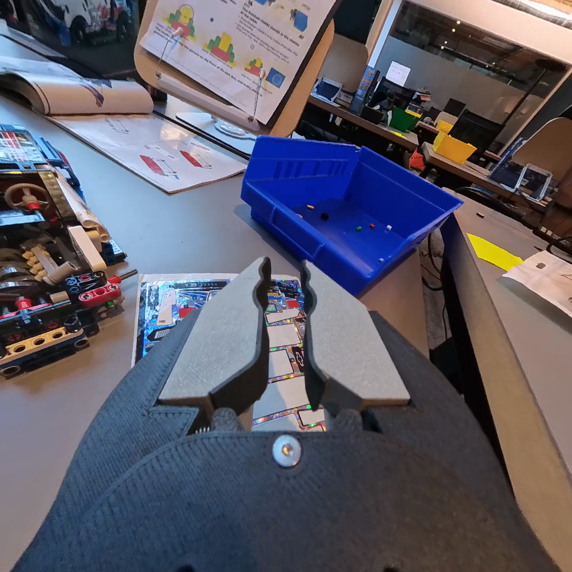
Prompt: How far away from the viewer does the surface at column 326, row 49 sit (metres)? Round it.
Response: 0.43 metres

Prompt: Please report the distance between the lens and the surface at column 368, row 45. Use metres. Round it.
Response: 4.53 metres

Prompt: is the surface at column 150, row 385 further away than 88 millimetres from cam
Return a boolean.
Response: false

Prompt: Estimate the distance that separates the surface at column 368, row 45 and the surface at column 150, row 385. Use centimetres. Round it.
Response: 658 centimetres

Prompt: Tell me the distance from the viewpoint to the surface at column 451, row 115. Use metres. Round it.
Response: 4.06 metres

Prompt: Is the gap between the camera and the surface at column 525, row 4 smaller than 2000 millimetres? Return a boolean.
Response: false

